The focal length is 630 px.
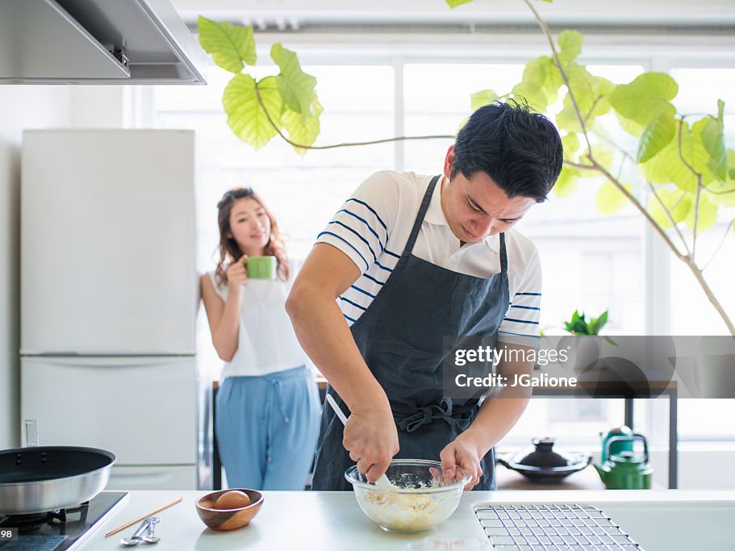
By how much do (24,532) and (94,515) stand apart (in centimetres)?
10

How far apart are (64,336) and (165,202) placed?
0.64 meters

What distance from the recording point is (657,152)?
202 cm

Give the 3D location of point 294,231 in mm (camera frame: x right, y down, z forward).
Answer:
(-388, -230, 3313)

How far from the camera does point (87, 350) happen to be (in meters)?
2.41

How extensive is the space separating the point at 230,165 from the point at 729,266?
2.70m

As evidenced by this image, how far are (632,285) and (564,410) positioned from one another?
763mm

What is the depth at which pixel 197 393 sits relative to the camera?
2.47 meters

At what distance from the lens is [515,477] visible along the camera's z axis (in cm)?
237

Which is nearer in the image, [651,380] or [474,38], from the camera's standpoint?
[651,380]

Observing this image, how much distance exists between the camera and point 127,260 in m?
2.41

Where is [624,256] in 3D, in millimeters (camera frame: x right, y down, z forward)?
(1374, -99, 3377)

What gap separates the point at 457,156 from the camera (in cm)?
116

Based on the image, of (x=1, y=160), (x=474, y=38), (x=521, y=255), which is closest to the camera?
(x=521, y=255)

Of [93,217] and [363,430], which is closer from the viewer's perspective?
[363,430]

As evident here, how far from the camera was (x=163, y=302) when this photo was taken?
243 centimetres

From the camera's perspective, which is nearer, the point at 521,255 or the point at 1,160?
the point at 521,255

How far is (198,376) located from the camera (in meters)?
2.50

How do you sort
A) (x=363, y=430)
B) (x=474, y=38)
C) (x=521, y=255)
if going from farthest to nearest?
(x=474, y=38) → (x=521, y=255) → (x=363, y=430)

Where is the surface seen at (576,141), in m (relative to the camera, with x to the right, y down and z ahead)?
(0.82, -0.53, 2.49)

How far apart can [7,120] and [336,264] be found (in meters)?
1.93

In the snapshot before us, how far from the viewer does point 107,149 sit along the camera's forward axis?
7.90 feet

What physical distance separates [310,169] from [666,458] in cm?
238
